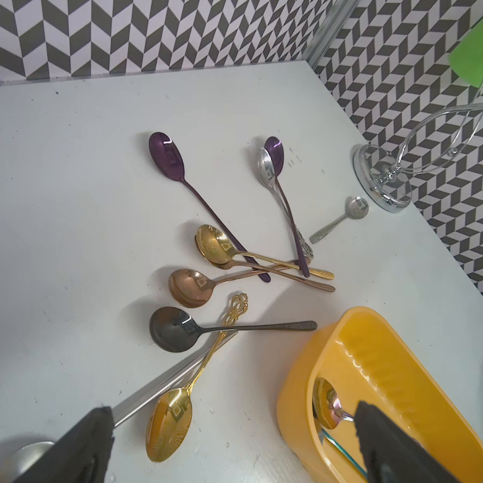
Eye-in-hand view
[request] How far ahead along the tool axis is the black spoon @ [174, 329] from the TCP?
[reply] Approx. 13.1cm.
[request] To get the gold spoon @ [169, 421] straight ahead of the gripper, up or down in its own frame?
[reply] Down.
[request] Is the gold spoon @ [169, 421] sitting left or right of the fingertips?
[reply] Left.
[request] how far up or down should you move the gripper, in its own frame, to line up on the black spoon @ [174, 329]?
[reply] Down by 8.0cm.
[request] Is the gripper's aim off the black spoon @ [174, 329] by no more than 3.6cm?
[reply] No.
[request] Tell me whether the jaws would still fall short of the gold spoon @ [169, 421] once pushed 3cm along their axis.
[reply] Yes.
